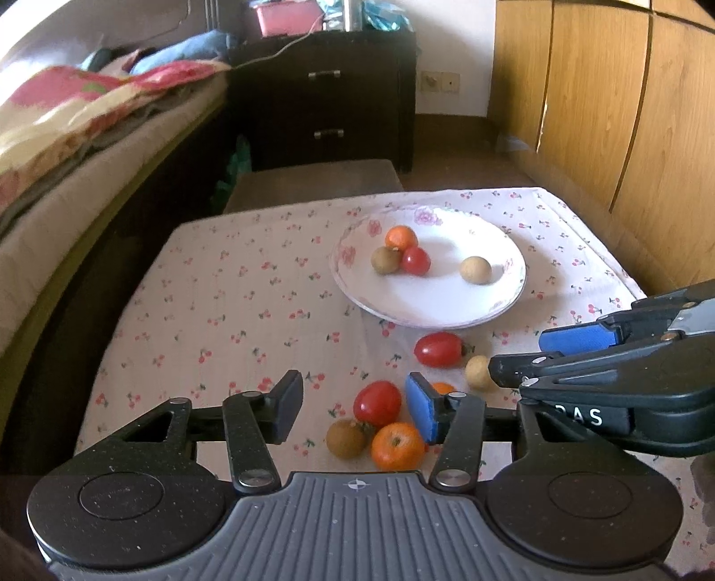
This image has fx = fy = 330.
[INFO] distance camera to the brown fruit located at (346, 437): 20.0 centimetres
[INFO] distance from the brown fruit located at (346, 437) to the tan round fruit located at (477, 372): 10.6 centimetres
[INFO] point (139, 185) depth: 41.4 centimetres
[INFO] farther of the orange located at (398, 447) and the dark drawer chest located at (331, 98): the dark drawer chest
